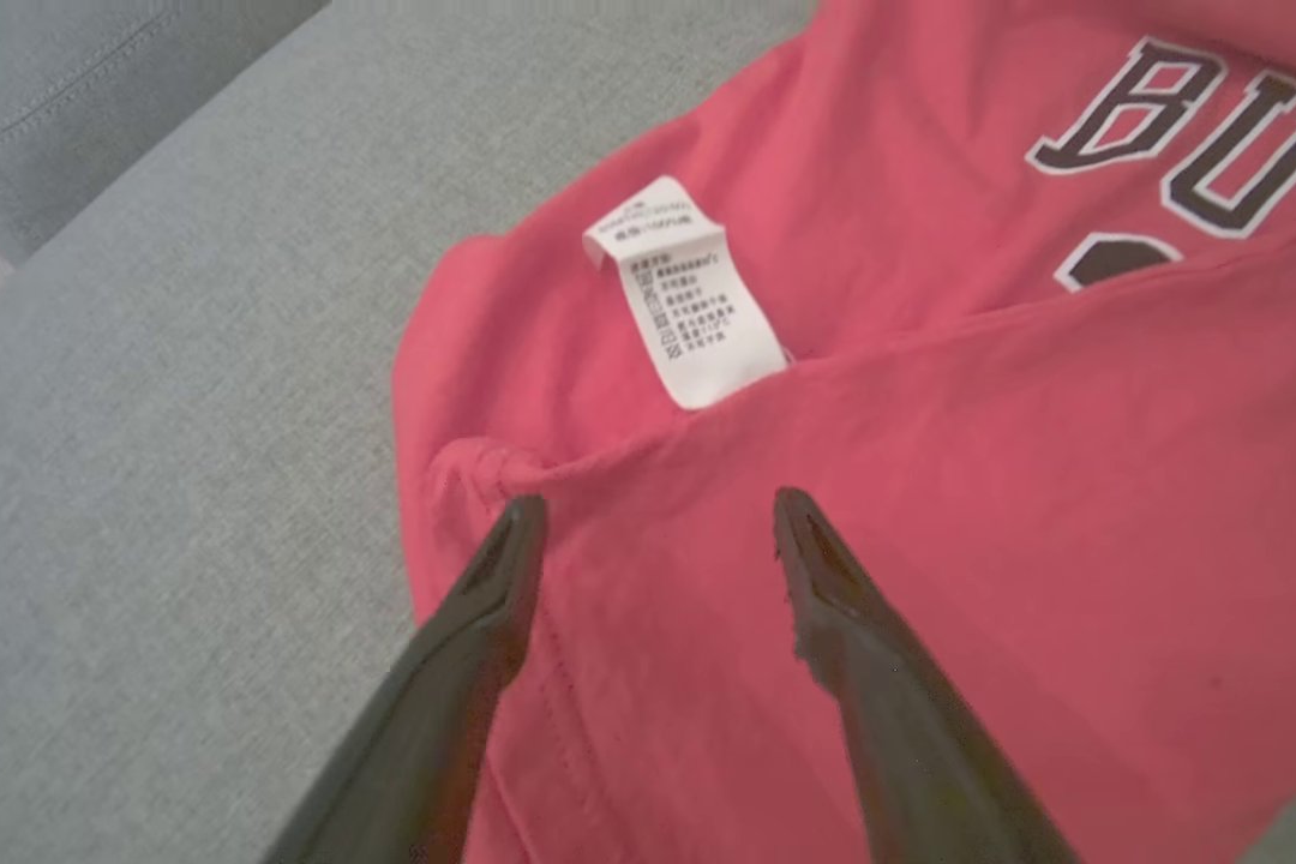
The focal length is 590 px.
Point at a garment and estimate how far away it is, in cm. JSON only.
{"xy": [1093, 412], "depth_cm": 12.4}
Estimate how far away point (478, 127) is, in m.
0.176
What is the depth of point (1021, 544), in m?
0.119
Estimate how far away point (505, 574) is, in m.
0.083
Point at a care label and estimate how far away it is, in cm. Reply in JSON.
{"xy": [709, 340], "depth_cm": 12.1}
